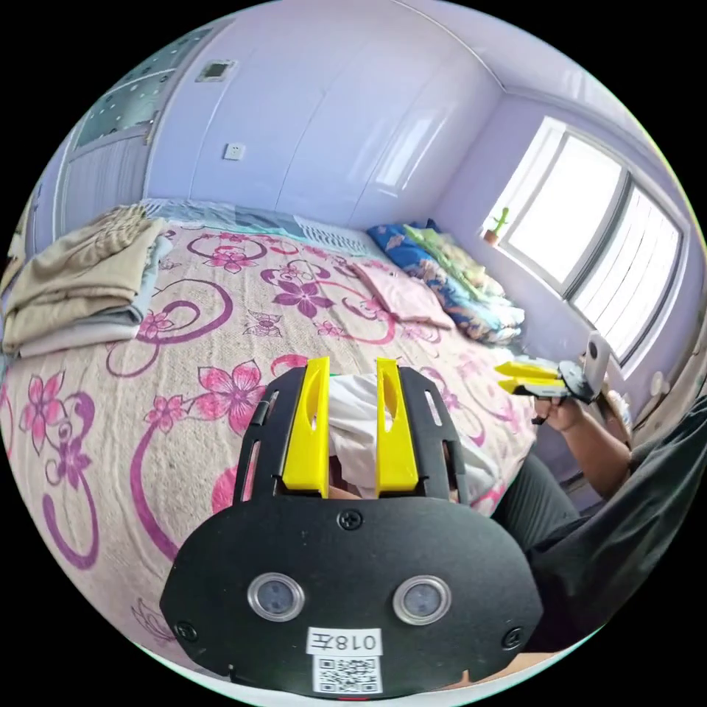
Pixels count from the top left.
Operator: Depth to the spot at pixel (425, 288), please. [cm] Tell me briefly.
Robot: 105.3 cm.
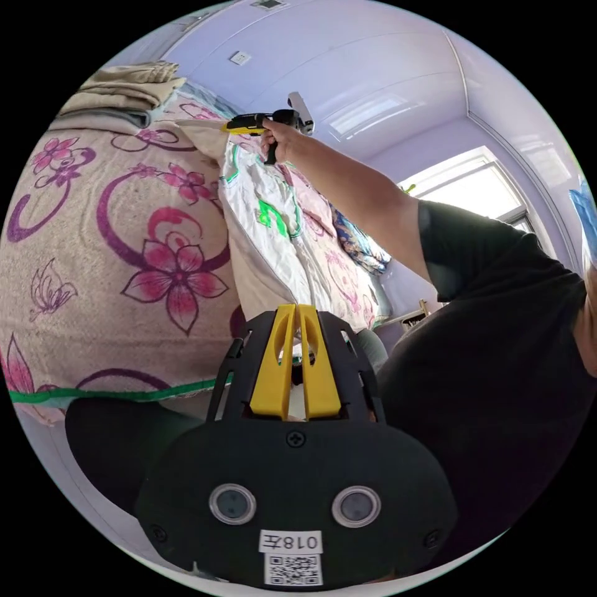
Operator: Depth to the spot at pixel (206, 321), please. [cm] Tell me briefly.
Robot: 25.3 cm.
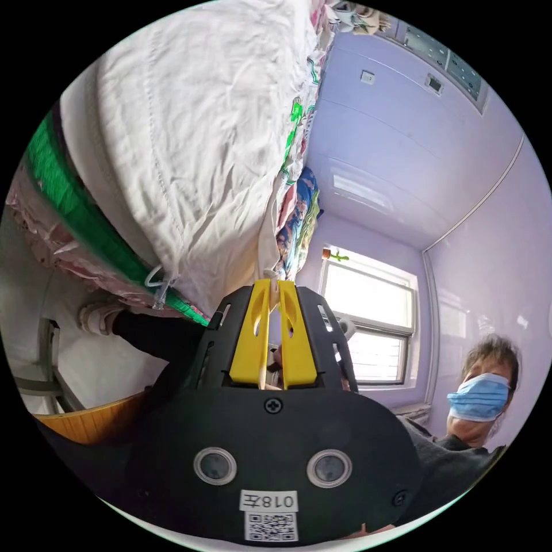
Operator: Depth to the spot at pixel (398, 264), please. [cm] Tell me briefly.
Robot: 210.2 cm.
